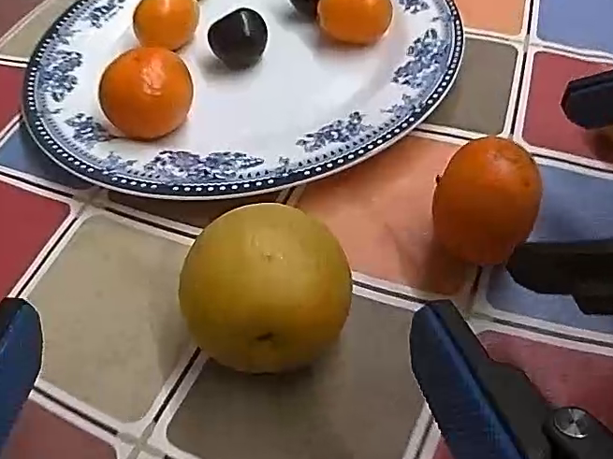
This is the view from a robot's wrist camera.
Determine the physical width of the yellow fruit. About 0.047 m
